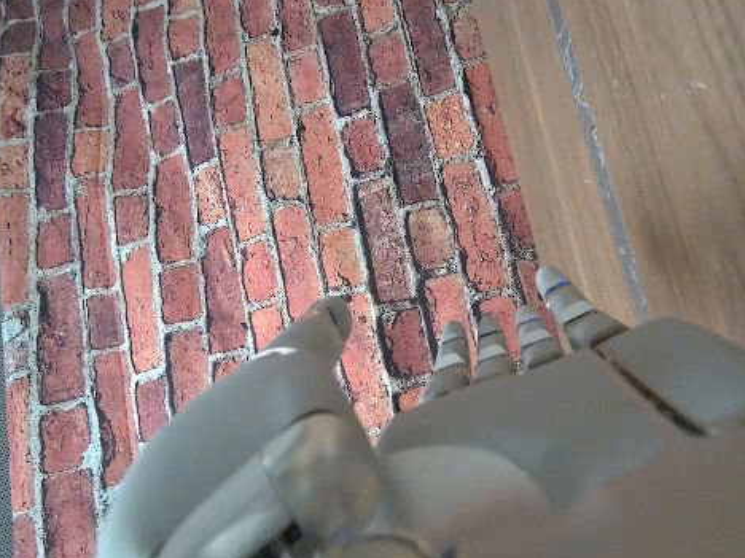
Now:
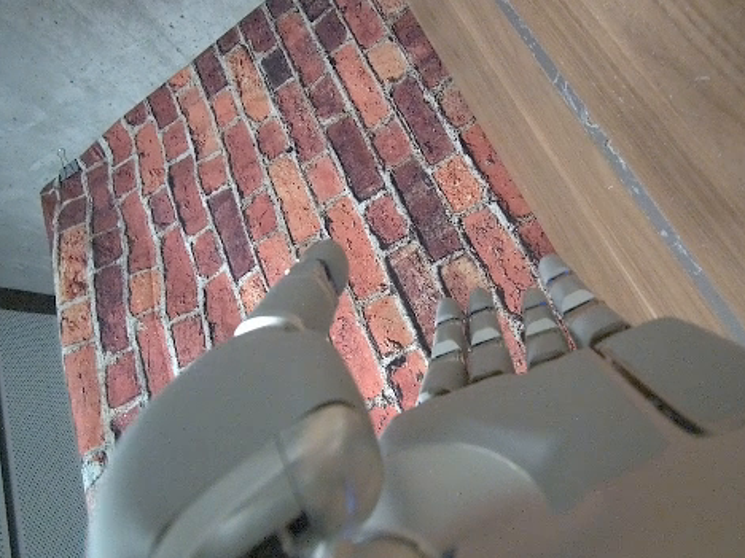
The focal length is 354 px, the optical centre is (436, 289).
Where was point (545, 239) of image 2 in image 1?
[523, 213]
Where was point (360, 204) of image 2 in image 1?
[339, 118]
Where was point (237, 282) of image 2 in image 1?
[193, 169]
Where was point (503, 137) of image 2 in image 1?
[506, 87]
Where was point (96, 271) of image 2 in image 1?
[38, 113]
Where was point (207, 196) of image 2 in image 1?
[174, 61]
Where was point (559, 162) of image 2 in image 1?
[548, 135]
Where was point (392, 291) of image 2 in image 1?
[353, 225]
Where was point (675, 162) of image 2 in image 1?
[649, 178]
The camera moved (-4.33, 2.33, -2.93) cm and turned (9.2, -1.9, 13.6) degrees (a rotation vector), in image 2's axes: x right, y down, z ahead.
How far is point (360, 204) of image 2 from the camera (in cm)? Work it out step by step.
Match in image 1: (339, 118)
Lens distortion: small, but non-square pixels can throw off triangulation
Depth: about 62.7 cm
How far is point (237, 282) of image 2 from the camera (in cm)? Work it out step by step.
Match in image 1: (193, 169)
Lens distortion: small, but non-square pixels can throw off triangulation
Depth: about 64.7 cm
